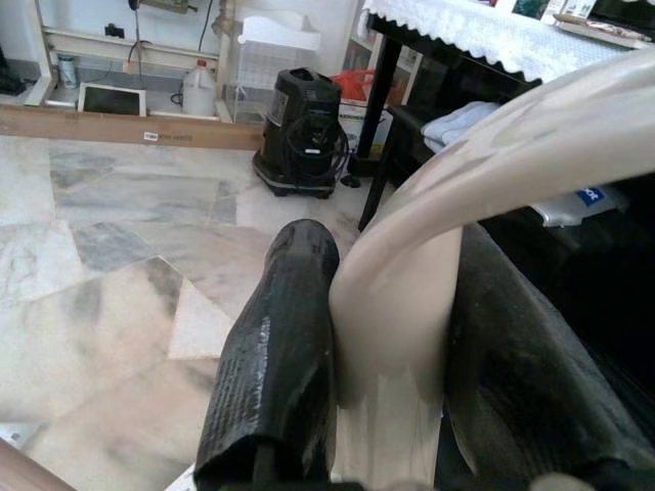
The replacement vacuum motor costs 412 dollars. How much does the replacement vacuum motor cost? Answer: 412 dollars
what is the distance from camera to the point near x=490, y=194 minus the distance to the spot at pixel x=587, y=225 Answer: -0.768 m
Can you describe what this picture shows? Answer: A glossy beige curved object is between two black gripper fingers, with a marble-look floor, a black machine and a table with a white lacy cover beyond.
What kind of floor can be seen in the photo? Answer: It is a pale, marble-look floor with grey and tan patches.
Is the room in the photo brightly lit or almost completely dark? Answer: The room is brightly lit, though the area under the table is in shadow.
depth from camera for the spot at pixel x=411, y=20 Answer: 1.333 m
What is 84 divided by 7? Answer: 84 divided by 7 is 12.
